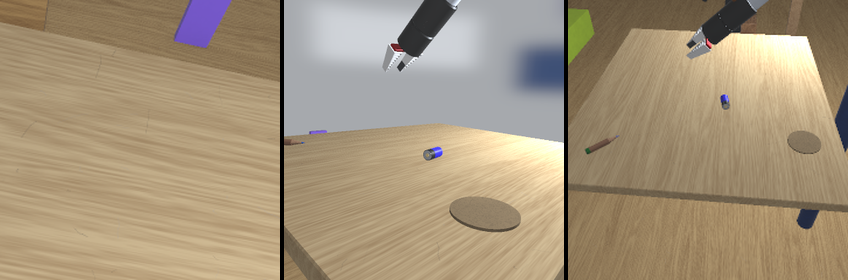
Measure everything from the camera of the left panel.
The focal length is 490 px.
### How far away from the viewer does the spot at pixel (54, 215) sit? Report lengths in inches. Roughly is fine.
The camera is 16 in from the spot at pixel (54, 215).

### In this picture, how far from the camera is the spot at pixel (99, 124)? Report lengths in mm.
470 mm.

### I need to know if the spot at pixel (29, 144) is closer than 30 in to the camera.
Yes

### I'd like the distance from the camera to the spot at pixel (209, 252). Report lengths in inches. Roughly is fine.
Its depth is about 17 in.

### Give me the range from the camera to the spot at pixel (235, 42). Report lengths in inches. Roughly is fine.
That's 80 in.

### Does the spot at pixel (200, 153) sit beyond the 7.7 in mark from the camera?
Yes

